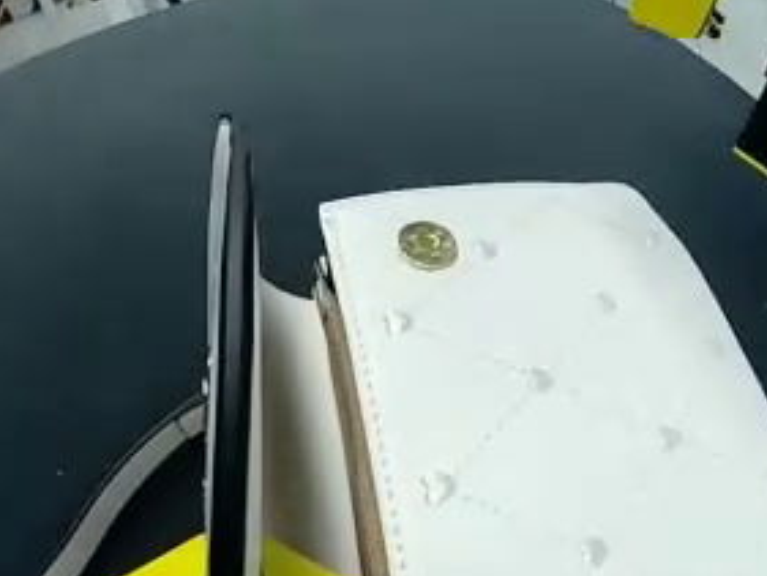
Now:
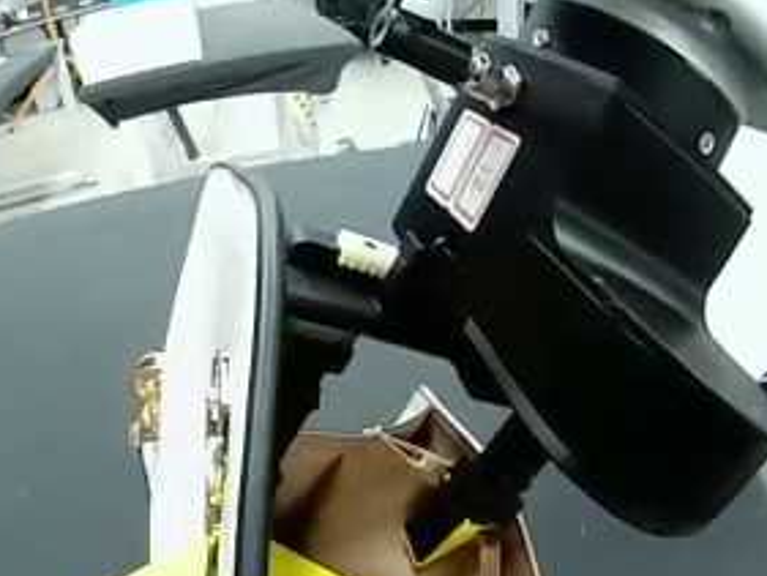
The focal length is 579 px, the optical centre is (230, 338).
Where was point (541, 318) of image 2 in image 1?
moved
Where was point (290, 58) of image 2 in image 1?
out of view
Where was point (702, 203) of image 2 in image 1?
moved
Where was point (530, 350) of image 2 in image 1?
moved
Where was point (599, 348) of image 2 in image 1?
moved
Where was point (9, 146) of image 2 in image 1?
out of view
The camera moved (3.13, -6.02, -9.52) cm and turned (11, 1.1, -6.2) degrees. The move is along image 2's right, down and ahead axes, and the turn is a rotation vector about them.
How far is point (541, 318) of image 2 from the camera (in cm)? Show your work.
Match in image 1: it moved, so can't triangulate
Depth ≈ 9.9 cm
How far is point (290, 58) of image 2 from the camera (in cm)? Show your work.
Match in image 1: out of view, so can't triangulate
Depth ≈ 132.2 cm
